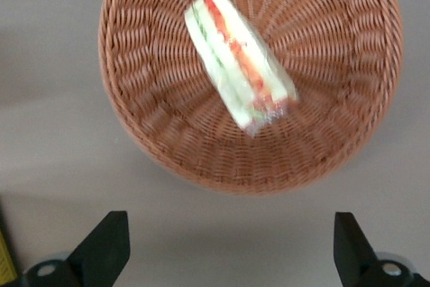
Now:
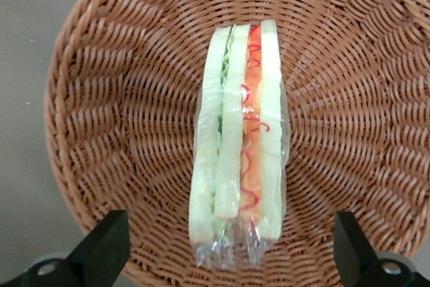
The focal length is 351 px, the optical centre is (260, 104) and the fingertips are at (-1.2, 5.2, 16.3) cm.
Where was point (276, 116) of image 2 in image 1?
[247, 34]
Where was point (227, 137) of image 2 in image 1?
[227, 65]
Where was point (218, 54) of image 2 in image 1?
[194, 25]
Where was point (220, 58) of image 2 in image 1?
[197, 27]
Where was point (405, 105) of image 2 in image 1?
[353, 0]
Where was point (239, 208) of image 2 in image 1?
[255, 93]
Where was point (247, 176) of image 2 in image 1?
[249, 75]
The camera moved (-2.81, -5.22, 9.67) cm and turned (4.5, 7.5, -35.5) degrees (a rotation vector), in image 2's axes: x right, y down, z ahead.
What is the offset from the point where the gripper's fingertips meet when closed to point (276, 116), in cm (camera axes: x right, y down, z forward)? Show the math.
In image 1: (247, 34)
Lens distortion: small
With the camera's turn undone = (247, 34) rotated by (-4.5, -7.5, 35.5) degrees = (239, 52)
Parallax in y = 52 − 116 = -64 px
Pixels from centre = 52 − 104 = -52 px
Depth = (focal length × move down − pixels from centre × move ahead) / parallax = (351 × (-5.22) − (-52) × 9.67) / (-64) = (-1832.22 − (-502.84)) / (-64) = -1329.38 / (-64) = 20.8 cm
Right of the camera = (x − centre x) × depth / focal length = (276 − 260) × 20.8 / 351 = 0.9 cm
Down from the camera = (y − centre y) × depth / focal length = (116 − 104) × 20.8 / 351 = 0.7 cm
From the fingertips = (right, down, depth) − fingertips = (0.9, 0.7, 20.8) − (-1.2, 5.2, 16.3) = (2.1, -4.5, 4.5) cm
If I closed now, would that point be between the fingertips? no
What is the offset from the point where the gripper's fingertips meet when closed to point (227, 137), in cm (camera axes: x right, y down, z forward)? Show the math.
In image 1: (227, 65)
Lens distortion: small
With the camera's turn undone = (227, 65) rotated by (-4.5, -7.5, 35.5) degrees = (204, 65)
Parallax in y = 65 − 137 = -72 px
Pixels from centre = 65 − 104 = -39 px
Depth = (focal length × move down − pixels from centre × move ahead) / parallax = (351 × (-5.22) − (-39) × 9.67) / (-72) = (-1832.22 − (-377.13)) / (-72) = -1455.09 / (-72) = 20.2 cm
Right of the camera = (x − centre x) × depth / focal length = (227 − 260) × 20.2 / 351 = -1.9 cm
Down from the camera = (y − centre y) × depth / focal length = (137 − 104) × 20.2 / 351 = 1.9 cm
From the fingertips = (right, down, depth) − fingertips = (-1.9, 1.9, 20.2) − (-1.2, 5.2, 16.3) = (-0.7, -3.3, 3.9) cm
If I closed now, would that point be between the fingertips? no
